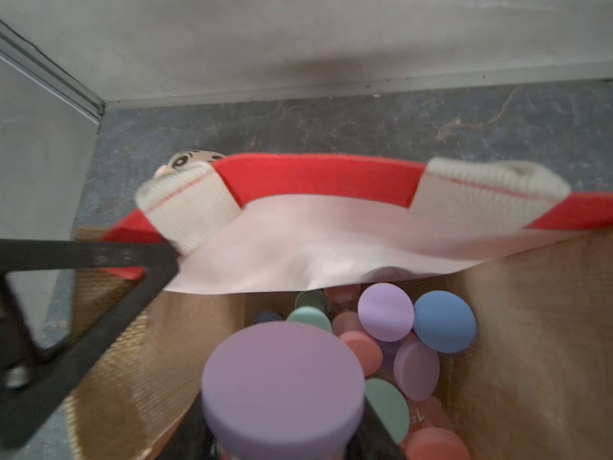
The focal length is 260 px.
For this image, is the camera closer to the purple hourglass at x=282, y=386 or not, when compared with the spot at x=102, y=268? yes
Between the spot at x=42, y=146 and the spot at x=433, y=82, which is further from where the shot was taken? the spot at x=42, y=146
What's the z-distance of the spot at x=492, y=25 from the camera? 29.0 centimeters
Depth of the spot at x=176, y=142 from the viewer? 42.2 centimeters
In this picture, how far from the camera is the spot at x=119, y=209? 41.8 centimeters
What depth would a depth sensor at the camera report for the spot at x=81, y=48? 38.3 centimeters
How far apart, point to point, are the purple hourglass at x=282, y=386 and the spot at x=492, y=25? 38.6 centimeters
